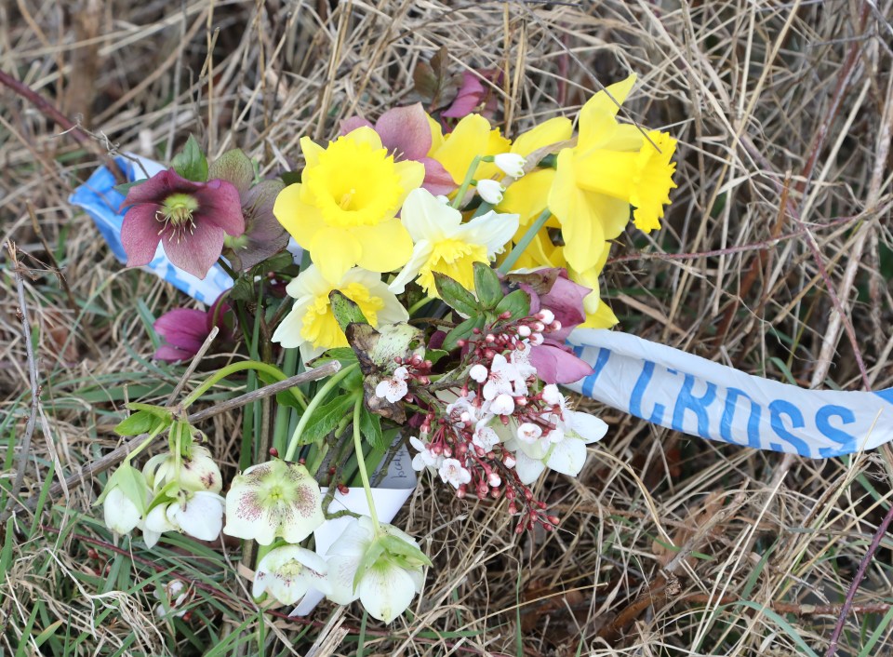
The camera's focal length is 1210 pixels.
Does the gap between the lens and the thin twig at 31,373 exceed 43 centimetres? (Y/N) Y
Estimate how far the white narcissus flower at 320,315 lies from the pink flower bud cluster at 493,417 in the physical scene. 13.5 centimetres
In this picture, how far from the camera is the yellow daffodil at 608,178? 80.3 centimetres
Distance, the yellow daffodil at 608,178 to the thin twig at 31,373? 40.9 centimetres
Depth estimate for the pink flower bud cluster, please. 74.6 centimetres
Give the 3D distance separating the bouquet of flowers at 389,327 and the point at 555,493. 28.6 centimetres
